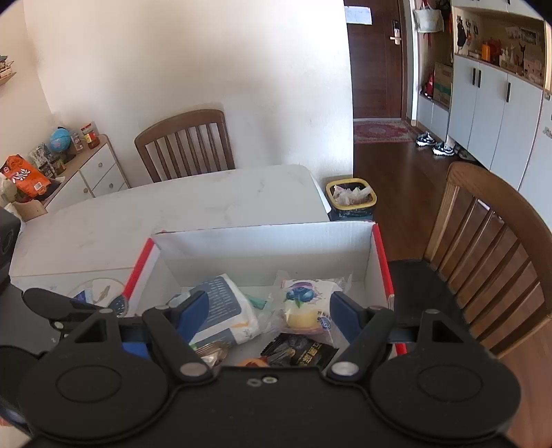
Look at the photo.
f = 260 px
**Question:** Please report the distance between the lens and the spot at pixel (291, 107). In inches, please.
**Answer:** About 43.5 inches.

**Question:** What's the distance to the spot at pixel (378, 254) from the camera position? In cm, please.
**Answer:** About 24.1 centimetres.

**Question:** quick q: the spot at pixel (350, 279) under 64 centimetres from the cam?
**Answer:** Yes.

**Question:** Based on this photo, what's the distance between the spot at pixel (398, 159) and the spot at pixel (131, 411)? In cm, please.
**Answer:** About 238.8 centimetres.

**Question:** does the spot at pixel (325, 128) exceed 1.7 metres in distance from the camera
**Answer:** No.

